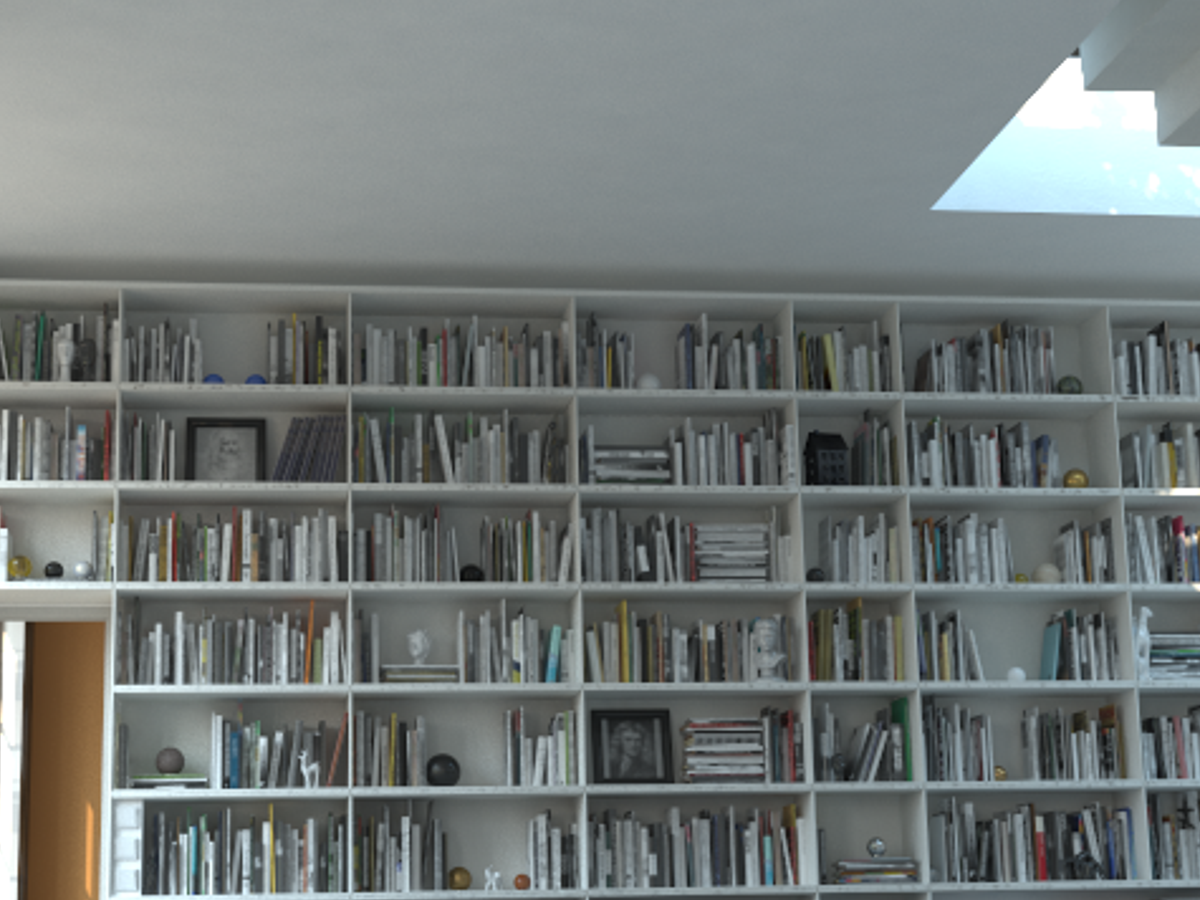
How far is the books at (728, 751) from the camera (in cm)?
834.3
